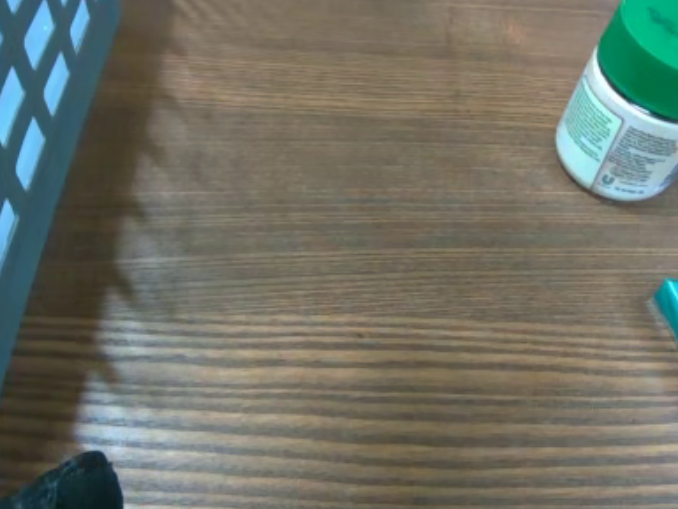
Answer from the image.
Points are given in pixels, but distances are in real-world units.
Q: distance between the spot at pixel <407, 432> and the spot at pixel <228, 402>? Reply in plain English.
Approximately 70 mm.
Which one is more distant from the lens: the spot at pixel <310, 231> or the spot at pixel <228, 402>? Reply in plain English.
Farther: the spot at pixel <310, 231>
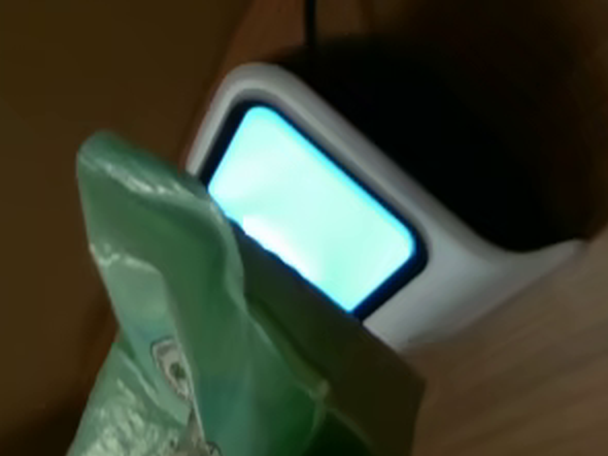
Q: distance between the spot at pixel <588, 223> and the spot at pixel <339, 430>? Reply in plain English.
Approximately 183 mm.
Which one is more distant from the lens: the spot at pixel <29, 380> or the spot at pixel <17, 331>? Reply in plain English.
Farther: the spot at pixel <29, 380>
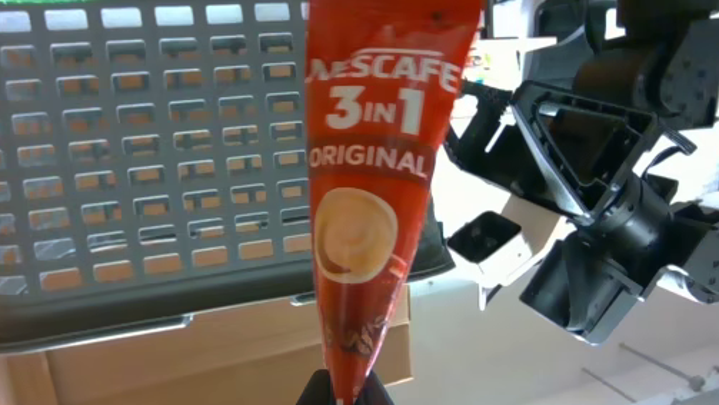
Q: distance between the spot at pixel <105, 143> and the spot at pixel <207, 232>? Reply in plain English.
Approximately 97 mm.
Which one is more distant from the lens: the spot at pixel <26, 32> or the spot at pixel <356, 394>? Reply in plain English.
Farther: the spot at pixel <26, 32>
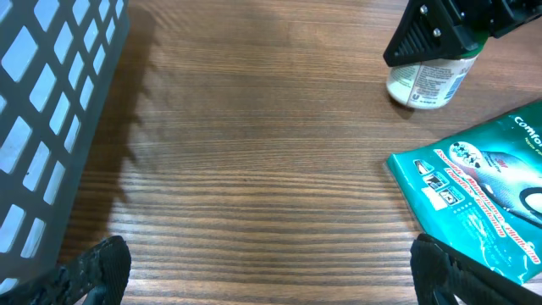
Q: distance between the spot at pixel <123, 227> and the spot at pixel <341, 224>? Reply in plain English.
Approximately 174 mm.
Which one is more distant from the lens: the spot at pixel <123, 227> or the spot at pixel <377, 191>? Reply in plain English.
Farther: the spot at pixel <377, 191>
